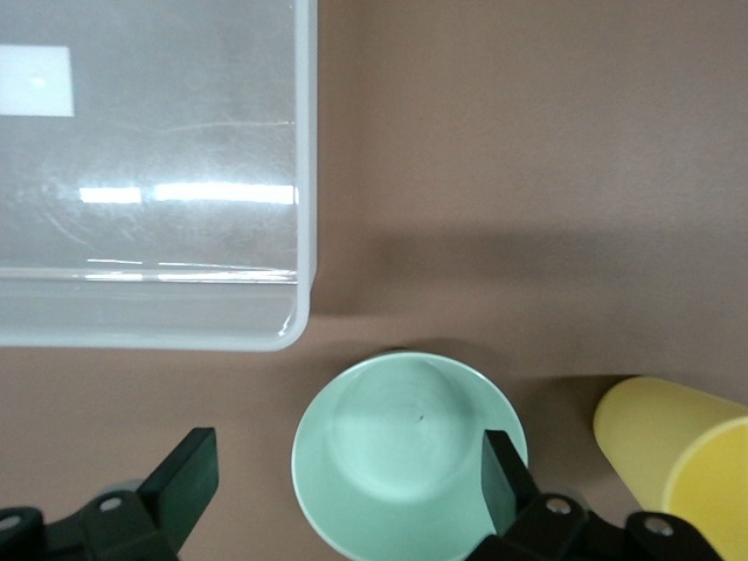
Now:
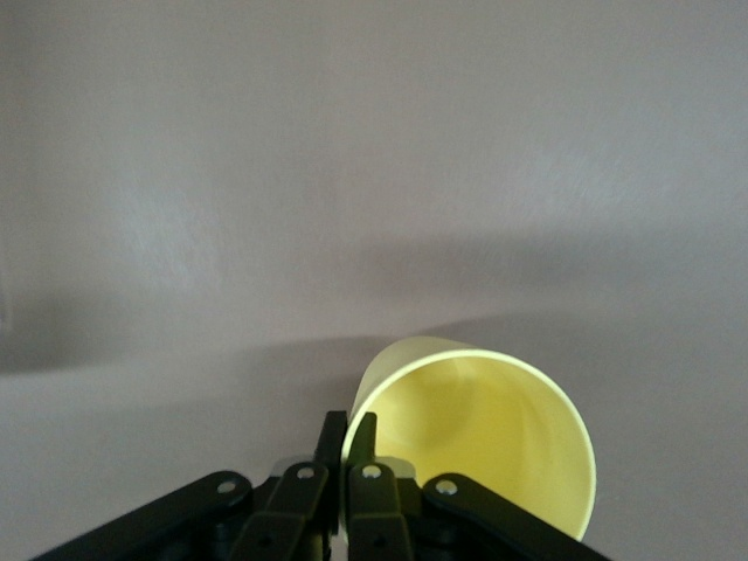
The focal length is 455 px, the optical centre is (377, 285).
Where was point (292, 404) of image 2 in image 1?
[548, 366]
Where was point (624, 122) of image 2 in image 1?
out of view
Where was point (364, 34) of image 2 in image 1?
[662, 46]
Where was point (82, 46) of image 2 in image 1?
[420, 39]
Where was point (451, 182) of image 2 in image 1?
[716, 187]
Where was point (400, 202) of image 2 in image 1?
[667, 200]
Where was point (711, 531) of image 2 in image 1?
out of view
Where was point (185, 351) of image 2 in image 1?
[466, 311]
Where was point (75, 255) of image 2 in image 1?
[387, 220]
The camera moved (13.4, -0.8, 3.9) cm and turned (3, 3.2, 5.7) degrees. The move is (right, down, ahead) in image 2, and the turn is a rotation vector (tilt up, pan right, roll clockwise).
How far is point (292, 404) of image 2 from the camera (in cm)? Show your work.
Same point in image 1: (548, 366)
Lens distortion: small
Without the rotation = (548, 366) rotated by (-3, -3.2, -5.7) degrees = (529, 373)
Disparity in x = 529 − 292 = 237 px
Pixels from centre = 529 − 377 = 152 px
Depth = (focal length × move right − pixels from centre × move ahead) ÷ disparity = (455 × 13.4 − 152 × 3.9) ÷ 237 = (6097 − 592.8) ÷ 237 = 5504.2 ÷ 237 = 23.2 cm
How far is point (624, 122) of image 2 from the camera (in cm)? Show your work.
Same point in image 1: out of view, so can't triangulate
Depth ≈ 23.3 cm
